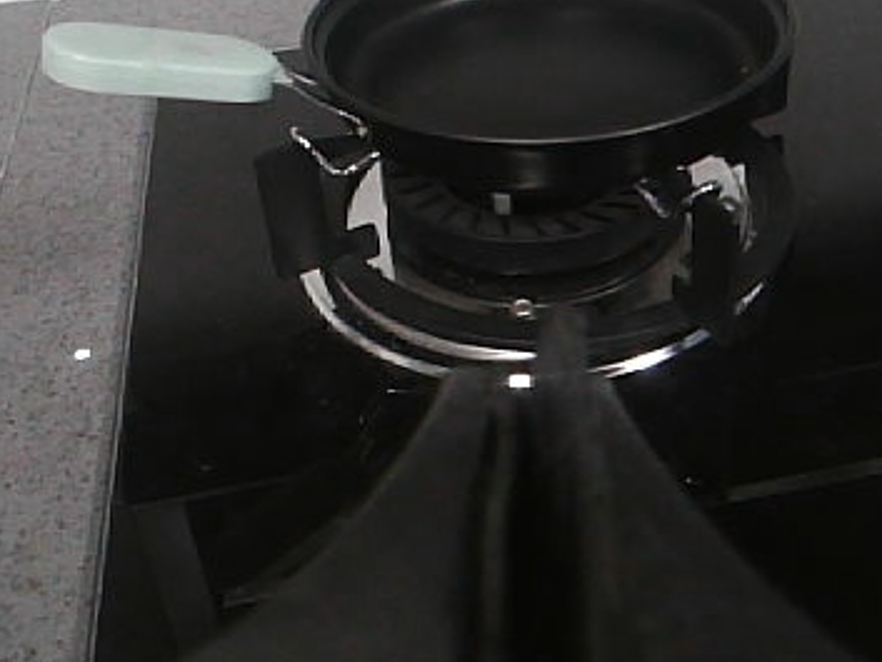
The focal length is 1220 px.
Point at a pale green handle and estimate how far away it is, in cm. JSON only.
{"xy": [101, 58], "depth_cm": 33.1}
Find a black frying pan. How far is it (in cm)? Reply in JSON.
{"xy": [550, 58], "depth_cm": 44.8}
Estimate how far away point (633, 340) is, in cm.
38.8
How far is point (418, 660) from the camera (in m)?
0.068
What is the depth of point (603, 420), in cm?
10.3
